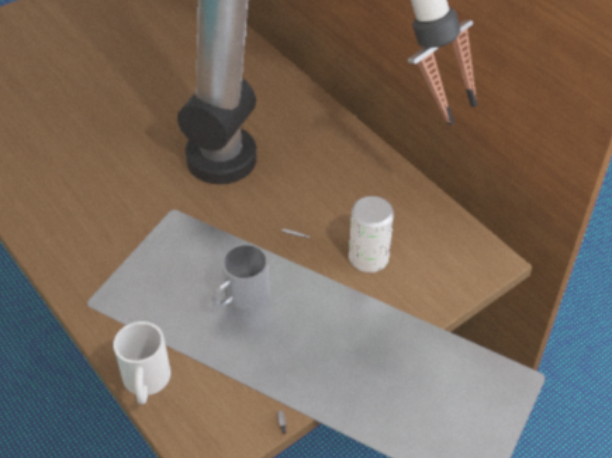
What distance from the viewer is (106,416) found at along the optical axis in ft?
6.91

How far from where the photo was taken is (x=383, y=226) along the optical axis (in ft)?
4.70

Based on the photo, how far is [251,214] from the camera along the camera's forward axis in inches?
63.15

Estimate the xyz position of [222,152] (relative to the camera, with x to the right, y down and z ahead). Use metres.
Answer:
(-0.145, -0.135, 1.622)

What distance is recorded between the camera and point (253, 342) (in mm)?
1430

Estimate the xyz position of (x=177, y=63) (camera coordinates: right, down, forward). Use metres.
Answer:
(-0.258, -0.335, 1.869)

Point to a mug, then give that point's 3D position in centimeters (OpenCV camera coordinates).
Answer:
(138, 349), at (-24.8, 17.8, 139.5)

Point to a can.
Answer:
(370, 233)

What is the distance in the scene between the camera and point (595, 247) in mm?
2425

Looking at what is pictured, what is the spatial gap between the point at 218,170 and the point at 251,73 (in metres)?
0.31

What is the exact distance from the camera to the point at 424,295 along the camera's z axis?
148.9 cm

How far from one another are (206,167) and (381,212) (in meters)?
0.36

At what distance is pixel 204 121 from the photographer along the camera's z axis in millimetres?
1547

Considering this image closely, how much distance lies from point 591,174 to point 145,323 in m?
0.73

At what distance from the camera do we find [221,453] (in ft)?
4.30
